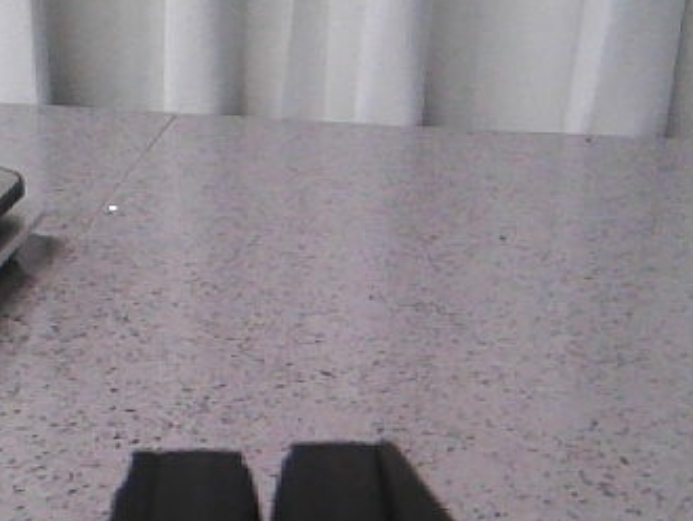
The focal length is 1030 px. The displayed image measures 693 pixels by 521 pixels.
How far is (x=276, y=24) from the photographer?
2.396 ft

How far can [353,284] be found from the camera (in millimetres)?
463

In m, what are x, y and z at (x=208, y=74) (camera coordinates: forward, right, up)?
(0.732, -0.098, 0.133)

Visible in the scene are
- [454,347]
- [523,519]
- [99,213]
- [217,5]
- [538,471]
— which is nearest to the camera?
[523,519]

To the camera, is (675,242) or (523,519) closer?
(523,519)

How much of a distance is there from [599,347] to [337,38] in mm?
371

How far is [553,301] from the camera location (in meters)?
0.464

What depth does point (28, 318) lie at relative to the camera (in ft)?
1.328

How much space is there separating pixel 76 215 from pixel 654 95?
420 millimetres

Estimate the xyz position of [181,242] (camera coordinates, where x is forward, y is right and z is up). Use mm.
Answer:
(491, -79, 9)

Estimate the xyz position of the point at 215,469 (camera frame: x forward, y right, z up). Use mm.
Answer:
(102, -13, -21)

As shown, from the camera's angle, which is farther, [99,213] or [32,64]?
[32,64]

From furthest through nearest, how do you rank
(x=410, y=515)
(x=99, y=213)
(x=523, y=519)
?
1. (x=99, y=213)
2. (x=523, y=519)
3. (x=410, y=515)

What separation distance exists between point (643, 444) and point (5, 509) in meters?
0.210

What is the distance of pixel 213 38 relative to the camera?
2.378 feet

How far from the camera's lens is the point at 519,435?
0.360 meters

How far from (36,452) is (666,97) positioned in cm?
55.0

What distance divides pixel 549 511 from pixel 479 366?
8.8 centimetres

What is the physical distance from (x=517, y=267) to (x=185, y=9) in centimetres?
33.7

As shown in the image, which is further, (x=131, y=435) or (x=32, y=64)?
(x=32, y=64)

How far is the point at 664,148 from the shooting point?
2.322ft

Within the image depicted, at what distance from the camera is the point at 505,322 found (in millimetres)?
440

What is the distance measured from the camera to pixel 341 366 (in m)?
0.393
